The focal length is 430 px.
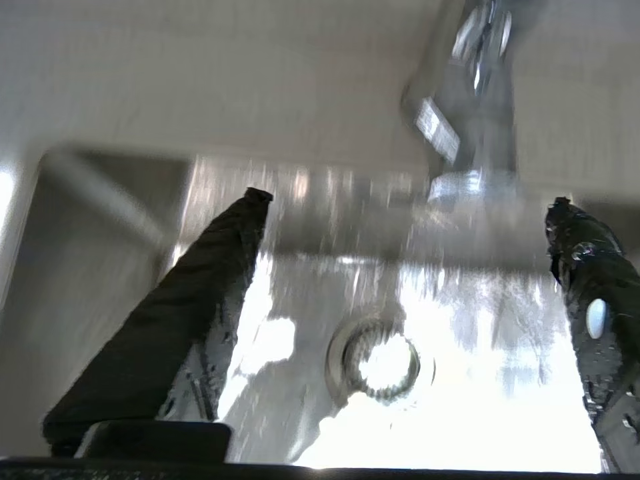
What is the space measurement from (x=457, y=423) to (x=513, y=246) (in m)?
0.197

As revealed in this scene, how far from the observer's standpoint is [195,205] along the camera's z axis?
0.377m

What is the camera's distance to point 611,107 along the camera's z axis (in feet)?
1.012

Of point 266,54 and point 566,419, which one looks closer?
point 266,54

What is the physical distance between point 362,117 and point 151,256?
25.3 centimetres

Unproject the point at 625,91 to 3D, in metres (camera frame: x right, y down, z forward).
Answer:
(0.228, -0.111, 0.311)

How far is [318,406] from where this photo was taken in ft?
1.504

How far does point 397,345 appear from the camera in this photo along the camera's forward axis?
47.2 centimetres

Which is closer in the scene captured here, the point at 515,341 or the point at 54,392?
the point at 54,392

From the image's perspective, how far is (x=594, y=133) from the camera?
0.304 m

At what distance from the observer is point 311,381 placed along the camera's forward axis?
46.3cm

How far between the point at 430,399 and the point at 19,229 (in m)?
0.389

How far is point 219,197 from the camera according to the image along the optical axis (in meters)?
0.359

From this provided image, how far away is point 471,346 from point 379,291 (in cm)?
11.9

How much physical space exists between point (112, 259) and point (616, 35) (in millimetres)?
416

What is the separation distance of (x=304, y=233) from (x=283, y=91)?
6.43 inches

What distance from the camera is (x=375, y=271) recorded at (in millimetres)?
488

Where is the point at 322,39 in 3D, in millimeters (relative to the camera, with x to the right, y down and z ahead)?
(2, -141, 312)

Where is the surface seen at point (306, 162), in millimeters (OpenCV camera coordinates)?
(-8, -51, 296)

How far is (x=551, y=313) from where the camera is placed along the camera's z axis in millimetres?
478

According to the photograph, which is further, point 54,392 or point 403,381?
point 403,381
